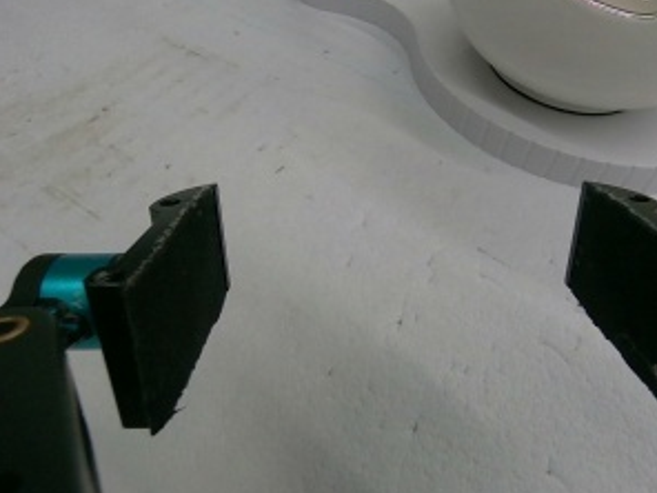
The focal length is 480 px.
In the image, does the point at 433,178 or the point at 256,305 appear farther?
the point at 433,178

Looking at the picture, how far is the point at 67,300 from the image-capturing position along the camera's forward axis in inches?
3.25

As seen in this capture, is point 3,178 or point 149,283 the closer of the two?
point 149,283

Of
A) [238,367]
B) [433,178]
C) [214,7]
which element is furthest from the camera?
[214,7]

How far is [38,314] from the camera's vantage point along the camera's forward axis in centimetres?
7.2

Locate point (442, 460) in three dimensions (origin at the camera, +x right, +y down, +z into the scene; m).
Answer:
(0.031, 0.057, 0.128)

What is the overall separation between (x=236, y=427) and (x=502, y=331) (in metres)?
0.085

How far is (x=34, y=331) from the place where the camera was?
0.225 feet

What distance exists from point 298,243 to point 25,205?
0.332 ft

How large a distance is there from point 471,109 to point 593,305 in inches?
4.93

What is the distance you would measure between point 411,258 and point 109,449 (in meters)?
0.106

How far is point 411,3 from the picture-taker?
0.822 feet

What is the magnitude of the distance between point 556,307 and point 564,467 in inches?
1.99

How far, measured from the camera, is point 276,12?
269 mm

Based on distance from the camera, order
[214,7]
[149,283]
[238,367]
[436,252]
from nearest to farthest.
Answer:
[149,283]
[238,367]
[436,252]
[214,7]

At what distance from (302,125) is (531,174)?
0.099 m

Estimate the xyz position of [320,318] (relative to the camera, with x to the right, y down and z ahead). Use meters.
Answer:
(-0.002, 0.023, 0.154)

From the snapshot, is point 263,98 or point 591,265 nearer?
point 591,265

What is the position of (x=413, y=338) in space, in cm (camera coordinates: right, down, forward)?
(2.7, 2.9, 15.0)

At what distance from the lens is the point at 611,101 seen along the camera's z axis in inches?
6.86

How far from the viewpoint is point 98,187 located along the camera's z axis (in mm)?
187

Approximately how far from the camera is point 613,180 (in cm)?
18.7

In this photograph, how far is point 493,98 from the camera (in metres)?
0.204
